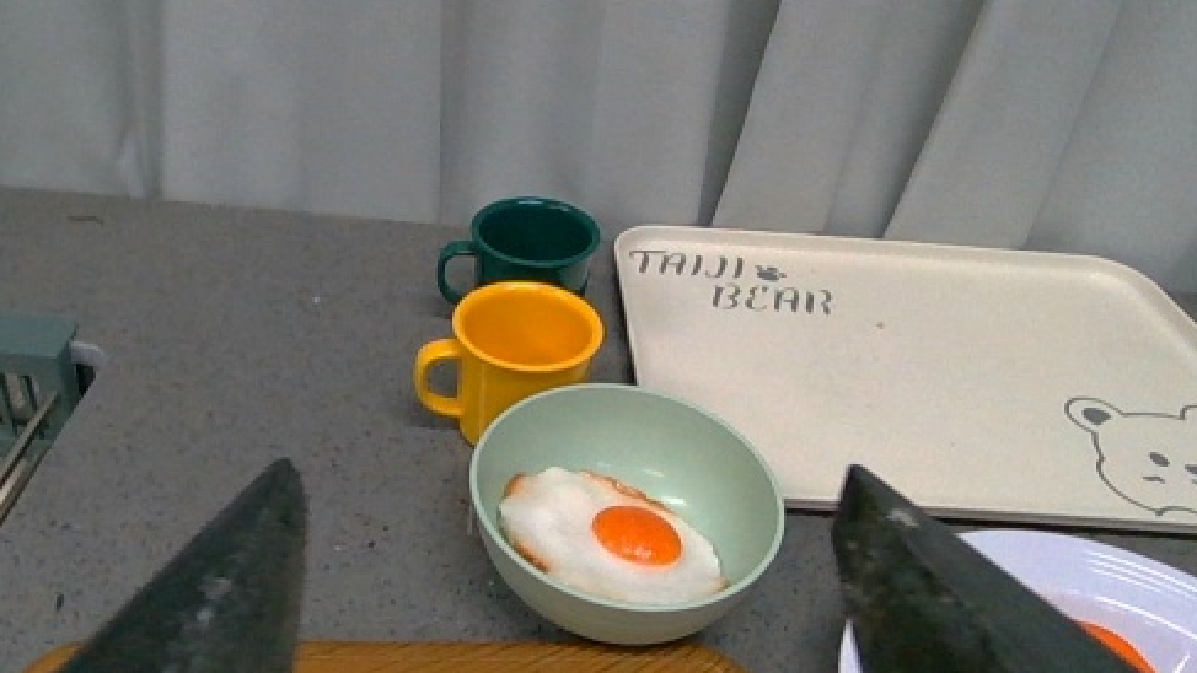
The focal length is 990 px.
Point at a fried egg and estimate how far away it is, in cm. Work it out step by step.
Position in the image: (610, 539)
Endpoints: (501, 502), (723, 576)
Apparent span = √((723 - 501)² + (576 - 502)²) = 234 px
Physical span ≈ 10.3 cm
Distance = focal length · physical span / apparent span = 990 · 10.3 / 234 = 43.6 cm
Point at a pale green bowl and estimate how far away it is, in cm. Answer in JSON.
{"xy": [640, 433], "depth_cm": 47.7}
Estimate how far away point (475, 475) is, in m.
0.42
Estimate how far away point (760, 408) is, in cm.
56.4
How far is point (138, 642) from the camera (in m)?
0.07
